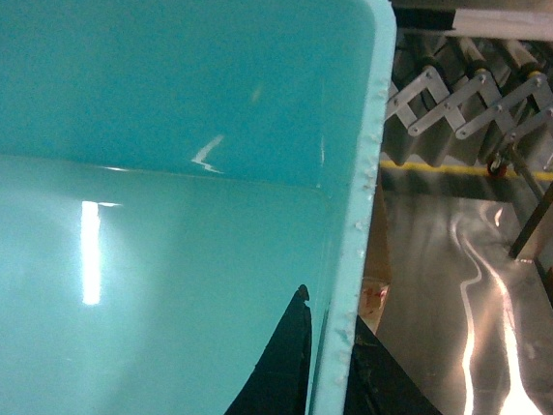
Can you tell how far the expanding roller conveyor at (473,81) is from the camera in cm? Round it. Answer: 84 centimeters
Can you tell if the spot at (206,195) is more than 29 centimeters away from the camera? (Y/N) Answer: N
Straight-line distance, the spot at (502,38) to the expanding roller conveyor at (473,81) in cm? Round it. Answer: 21 centimeters
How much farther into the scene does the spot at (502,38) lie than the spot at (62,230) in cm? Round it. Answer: 77 centimeters
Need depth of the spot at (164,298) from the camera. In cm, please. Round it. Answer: 16 centimeters
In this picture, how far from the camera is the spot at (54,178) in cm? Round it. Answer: 17 centimeters
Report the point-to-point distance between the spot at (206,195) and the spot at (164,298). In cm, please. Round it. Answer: 5 centimeters
